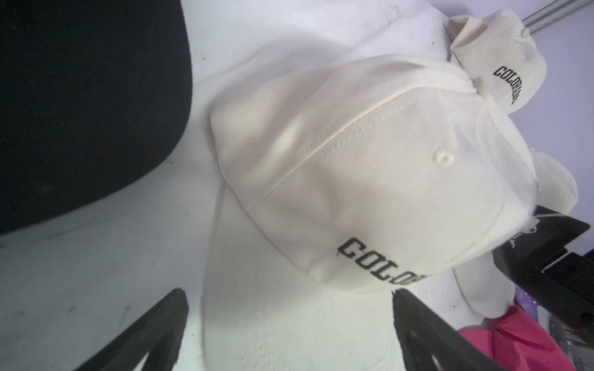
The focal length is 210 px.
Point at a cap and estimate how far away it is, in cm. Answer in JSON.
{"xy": [378, 168], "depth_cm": 9.1}
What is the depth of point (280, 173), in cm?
10.8
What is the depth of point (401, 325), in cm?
9.1
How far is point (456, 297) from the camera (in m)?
0.250
